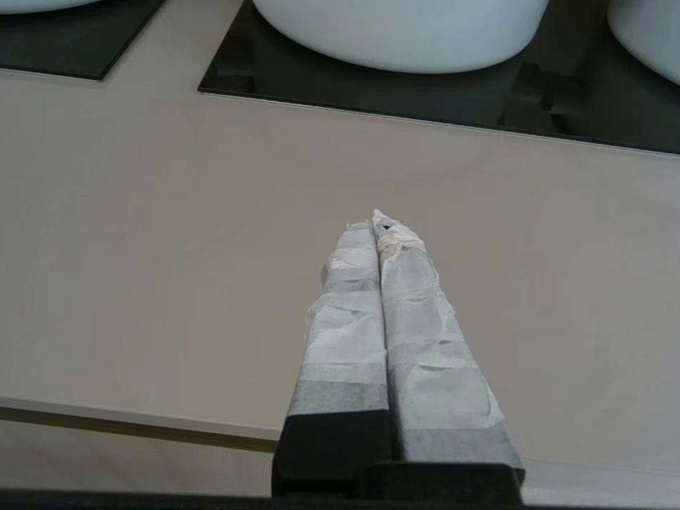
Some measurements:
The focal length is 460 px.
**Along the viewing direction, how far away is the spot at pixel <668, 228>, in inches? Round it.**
13 inches

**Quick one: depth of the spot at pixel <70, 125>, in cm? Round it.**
35 centimeters

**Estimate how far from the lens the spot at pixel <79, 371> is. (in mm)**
234 millimeters

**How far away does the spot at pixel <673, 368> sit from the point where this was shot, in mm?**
254 millimeters

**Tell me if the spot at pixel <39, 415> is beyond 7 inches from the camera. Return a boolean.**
true

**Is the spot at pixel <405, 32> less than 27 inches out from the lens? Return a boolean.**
true

